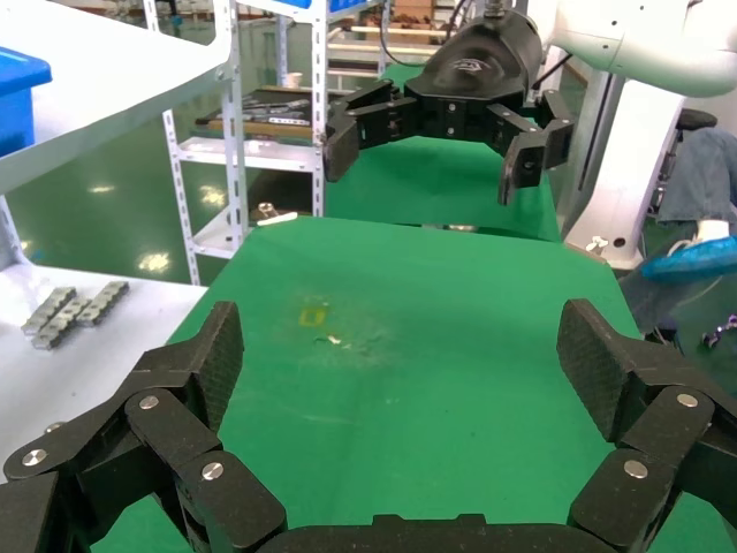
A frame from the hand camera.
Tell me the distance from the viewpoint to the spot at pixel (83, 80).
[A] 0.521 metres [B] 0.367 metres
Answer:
[A] 0.521 metres
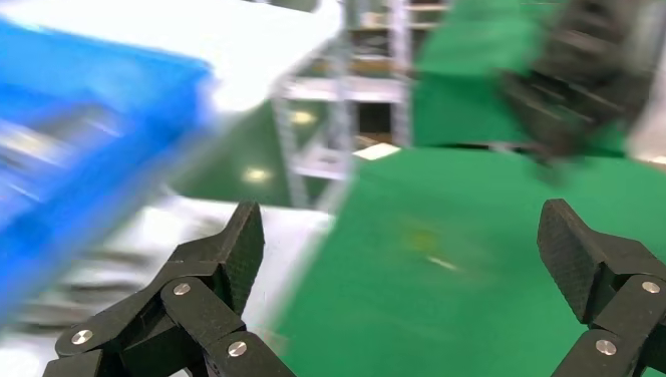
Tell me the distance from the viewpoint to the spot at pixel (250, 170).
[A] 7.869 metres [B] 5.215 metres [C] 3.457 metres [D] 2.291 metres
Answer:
[D] 2.291 metres
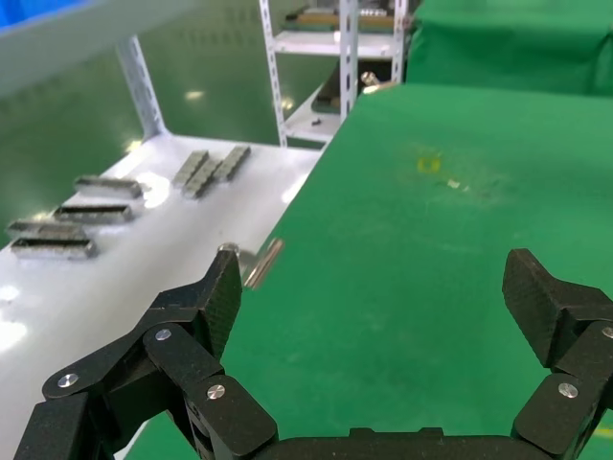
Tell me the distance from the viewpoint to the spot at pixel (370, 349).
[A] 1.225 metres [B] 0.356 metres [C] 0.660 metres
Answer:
[B] 0.356 metres
